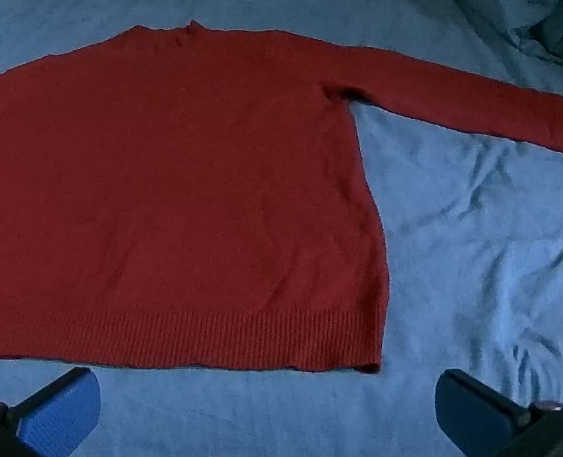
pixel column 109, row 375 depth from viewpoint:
33.4 cm
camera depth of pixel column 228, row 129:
55.2 cm
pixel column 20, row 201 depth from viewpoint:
46.9 cm
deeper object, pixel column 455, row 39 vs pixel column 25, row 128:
pixel column 455, row 39
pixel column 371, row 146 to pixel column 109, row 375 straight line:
35.2 cm
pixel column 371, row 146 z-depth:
54.5 cm
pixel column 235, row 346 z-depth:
35.0 cm
